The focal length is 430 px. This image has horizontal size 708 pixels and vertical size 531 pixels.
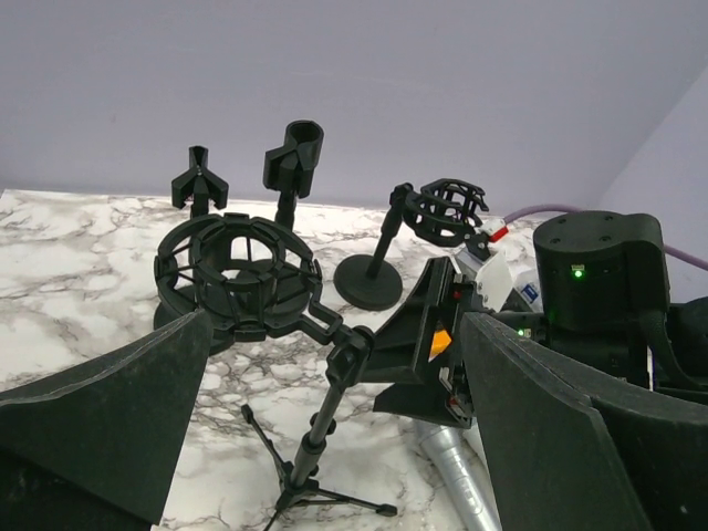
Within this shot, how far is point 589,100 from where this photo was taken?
779 mm

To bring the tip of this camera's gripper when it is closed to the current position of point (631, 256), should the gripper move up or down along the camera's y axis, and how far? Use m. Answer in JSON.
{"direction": "up", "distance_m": 0.027}

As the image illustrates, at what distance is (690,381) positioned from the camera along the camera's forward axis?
0.796 ft

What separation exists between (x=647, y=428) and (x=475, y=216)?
1.701 ft

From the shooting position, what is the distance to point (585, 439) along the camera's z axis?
7.1 centimetres

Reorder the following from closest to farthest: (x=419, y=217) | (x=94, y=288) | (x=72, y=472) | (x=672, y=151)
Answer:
(x=72, y=472) < (x=419, y=217) < (x=94, y=288) < (x=672, y=151)

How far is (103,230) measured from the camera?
0.631 meters

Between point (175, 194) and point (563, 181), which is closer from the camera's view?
point (175, 194)

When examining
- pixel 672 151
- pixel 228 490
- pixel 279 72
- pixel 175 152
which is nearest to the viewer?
pixel 228 490

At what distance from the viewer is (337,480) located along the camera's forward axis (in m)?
0.467

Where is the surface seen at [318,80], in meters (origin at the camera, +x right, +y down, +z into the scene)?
(-0.058, -0.284, 0.643)

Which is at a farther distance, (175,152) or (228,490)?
(175,152)

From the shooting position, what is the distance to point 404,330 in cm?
32.7

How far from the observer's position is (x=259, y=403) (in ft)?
1.665

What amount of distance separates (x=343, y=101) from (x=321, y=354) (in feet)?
1.280

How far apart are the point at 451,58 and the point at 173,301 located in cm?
60.3

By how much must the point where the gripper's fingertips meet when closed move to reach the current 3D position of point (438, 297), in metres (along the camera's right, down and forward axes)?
(0.066, 0.000, 0.168)

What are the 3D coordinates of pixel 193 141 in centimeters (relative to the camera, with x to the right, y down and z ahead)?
(-25.4, -20.1, 66.7)

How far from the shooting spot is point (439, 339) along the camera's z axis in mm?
318

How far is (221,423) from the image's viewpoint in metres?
0.479

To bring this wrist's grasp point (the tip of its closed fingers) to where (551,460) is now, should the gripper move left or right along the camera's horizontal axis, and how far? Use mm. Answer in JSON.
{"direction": "right", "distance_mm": 44}

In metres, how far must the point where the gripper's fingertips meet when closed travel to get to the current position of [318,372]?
0.423

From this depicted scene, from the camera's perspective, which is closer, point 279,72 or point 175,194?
point 175,194

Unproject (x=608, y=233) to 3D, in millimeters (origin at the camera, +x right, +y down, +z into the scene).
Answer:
(152, -22, 259)

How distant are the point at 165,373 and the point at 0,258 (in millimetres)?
605

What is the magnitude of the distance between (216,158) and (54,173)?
0.240 metres

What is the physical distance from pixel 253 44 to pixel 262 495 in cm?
56.0
